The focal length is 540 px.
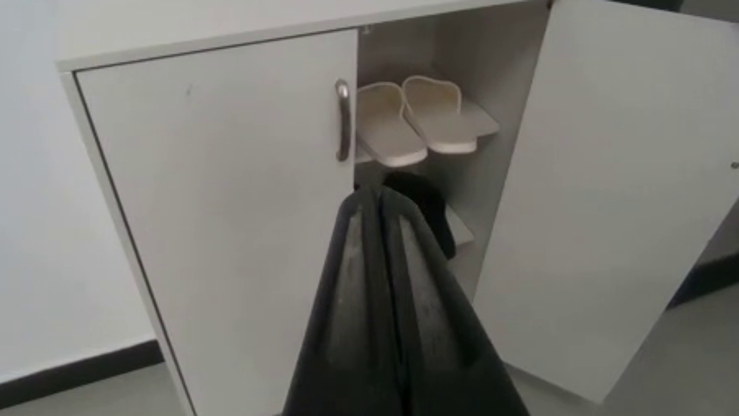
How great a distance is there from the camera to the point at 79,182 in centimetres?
72.1

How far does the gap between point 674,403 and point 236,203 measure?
3.140 ft

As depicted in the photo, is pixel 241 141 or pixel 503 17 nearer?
pixel 241 141

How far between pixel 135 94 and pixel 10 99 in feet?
1.101

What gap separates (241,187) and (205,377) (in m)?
0.294

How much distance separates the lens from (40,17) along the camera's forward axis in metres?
0.588

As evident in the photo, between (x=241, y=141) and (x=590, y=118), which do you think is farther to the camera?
(x=590, y=118)

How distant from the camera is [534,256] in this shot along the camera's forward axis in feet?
2.426

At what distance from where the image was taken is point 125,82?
1.314 feet

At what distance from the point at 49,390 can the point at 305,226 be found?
0.680 m

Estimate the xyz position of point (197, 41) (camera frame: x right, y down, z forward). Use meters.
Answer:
(-0.133, -0.127, 0.408)

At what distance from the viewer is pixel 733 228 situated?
3.549ft

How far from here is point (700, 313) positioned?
3.914ft

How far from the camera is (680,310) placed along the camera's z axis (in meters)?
1.187

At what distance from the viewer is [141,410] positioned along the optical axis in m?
0.920

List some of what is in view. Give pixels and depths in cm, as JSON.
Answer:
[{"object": "cabinet", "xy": [222, 172], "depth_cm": 49.0}]

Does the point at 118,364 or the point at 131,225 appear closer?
the point at 131,225

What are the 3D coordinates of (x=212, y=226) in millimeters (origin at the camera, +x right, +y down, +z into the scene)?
(-157, 19, 522)
